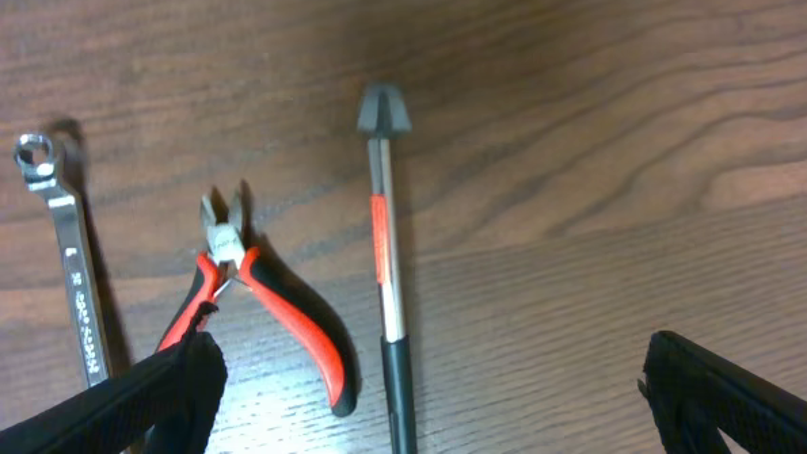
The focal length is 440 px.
(1) lateral/vertical alignment correction for the shiny metal wrench at column 44, row 171
In mm, please. Just the number. Count right and up as positive.
Solution: -154, 12
(2) What advance is still needed to bring the fingertips level with the shiny metal wrench at column 44, row 171? In mm, please. Just the number.
Solution: 91
